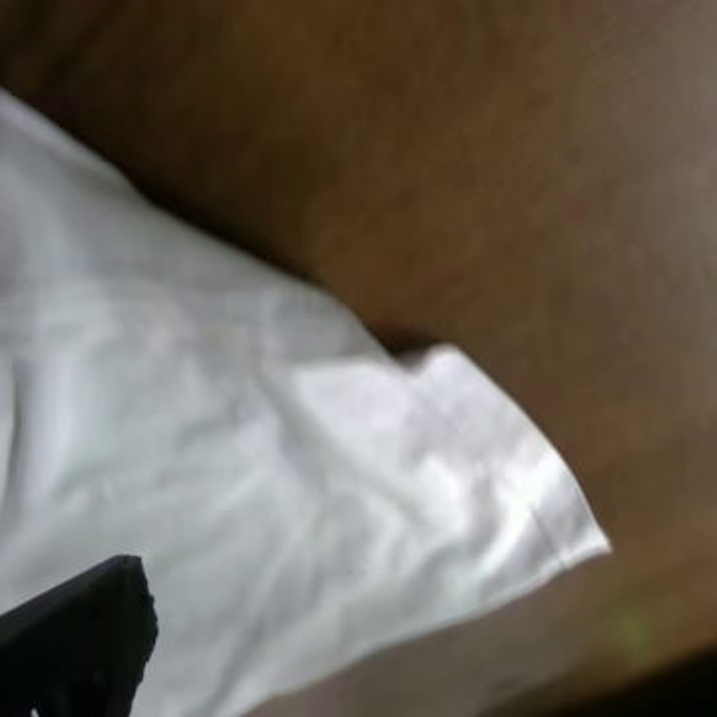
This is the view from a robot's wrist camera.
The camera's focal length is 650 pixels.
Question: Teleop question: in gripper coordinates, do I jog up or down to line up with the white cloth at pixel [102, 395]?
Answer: The gripper should go down.

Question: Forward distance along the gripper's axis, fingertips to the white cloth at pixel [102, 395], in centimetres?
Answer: Estimated 10.6 centimetres.

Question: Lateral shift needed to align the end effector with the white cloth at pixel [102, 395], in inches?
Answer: 4.4 inches left or so.

